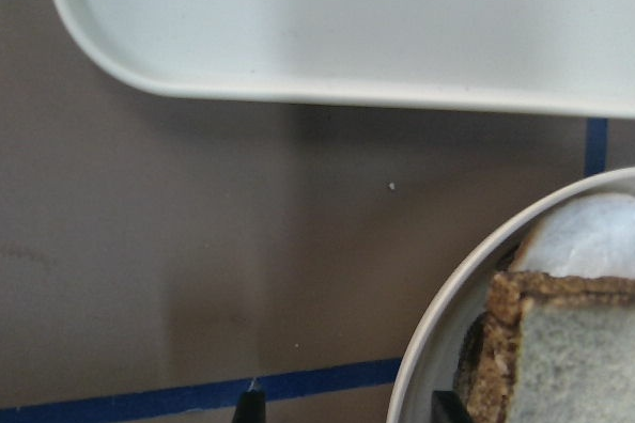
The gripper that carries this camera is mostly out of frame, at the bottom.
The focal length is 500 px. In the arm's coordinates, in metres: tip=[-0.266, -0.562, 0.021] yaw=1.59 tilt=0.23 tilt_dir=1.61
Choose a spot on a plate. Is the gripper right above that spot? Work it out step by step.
Plate: pixel (430, 360)
Spot straight below the gripper: (328, 391)
Offset right in the picture: about 0.031 m
Offset up in the picture: about 0.015 m
Picture right, in the arm's axes = (cos(yaw), sin(yaw)) = (cos(1.59), sin(1.59)) = (-0.019, 1.000)
Picture up, in the arm's axes = (-sin(yaw), cos(yaw)) = (-1.000, -0.019)
Move = offset right * picture right + offset up * picture up = 0.031 * (-0.019, 1.000) + 0.015 * (-1.000, -0.019) = (-0.016, 0.031) m
New position = tip + move = (-0.266, -0.562) + (-0.016, 0.031) = (-0.282, -0.531) m
Length of the move = sqrt((-0.016)^2 + 0.031^2) = 0.035 m
Lined up (within 0.02 m)? 0.035 >= 0.02, so no
